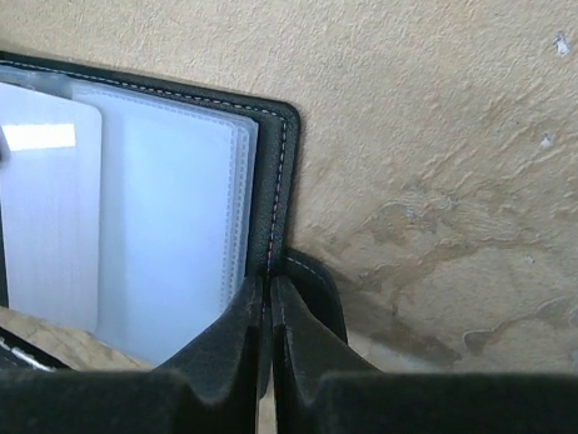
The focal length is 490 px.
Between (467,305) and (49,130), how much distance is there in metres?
0.13

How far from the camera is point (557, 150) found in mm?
110

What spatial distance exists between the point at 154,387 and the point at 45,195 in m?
0.14

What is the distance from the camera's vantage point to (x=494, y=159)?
116 millimetres

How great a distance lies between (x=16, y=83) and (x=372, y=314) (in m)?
0.13

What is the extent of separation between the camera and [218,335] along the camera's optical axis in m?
0.10

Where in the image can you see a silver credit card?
(46,204)

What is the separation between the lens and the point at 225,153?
132 millimetres

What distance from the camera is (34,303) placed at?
181mm

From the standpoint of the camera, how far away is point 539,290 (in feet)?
0.41

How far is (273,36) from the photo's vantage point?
124 millimetres

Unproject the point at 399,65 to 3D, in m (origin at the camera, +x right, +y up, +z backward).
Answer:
(0.026, 0.035, -0.116)

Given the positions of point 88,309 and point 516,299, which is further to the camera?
point 88,309

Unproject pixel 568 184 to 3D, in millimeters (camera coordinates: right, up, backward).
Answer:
(63, 7, -112)

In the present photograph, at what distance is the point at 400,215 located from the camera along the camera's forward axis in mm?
130

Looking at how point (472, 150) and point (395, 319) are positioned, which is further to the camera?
point (395, 319)
